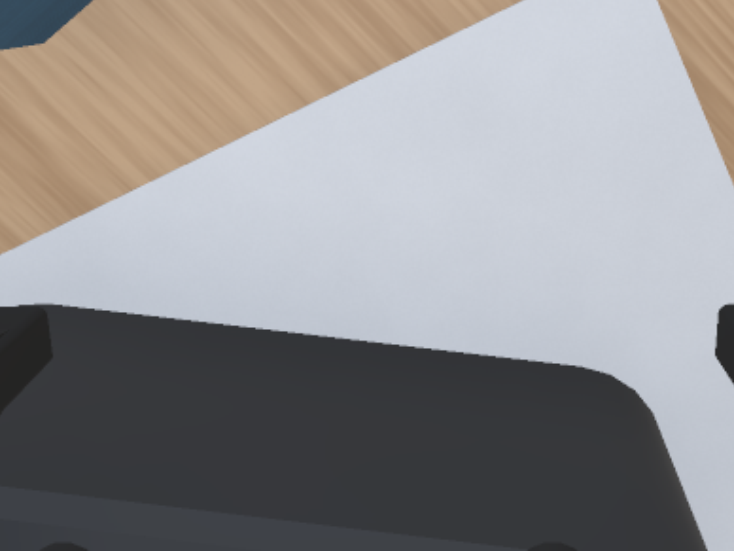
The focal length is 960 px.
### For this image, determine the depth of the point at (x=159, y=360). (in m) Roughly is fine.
0.20 metres

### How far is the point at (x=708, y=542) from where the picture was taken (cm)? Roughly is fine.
23 centimetres

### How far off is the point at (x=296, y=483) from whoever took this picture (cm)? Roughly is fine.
16 centimetres

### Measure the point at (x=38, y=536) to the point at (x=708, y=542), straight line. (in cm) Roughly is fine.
16 centimetres

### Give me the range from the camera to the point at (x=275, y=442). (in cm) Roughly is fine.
18 centimetres

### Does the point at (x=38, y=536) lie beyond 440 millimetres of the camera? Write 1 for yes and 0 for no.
0

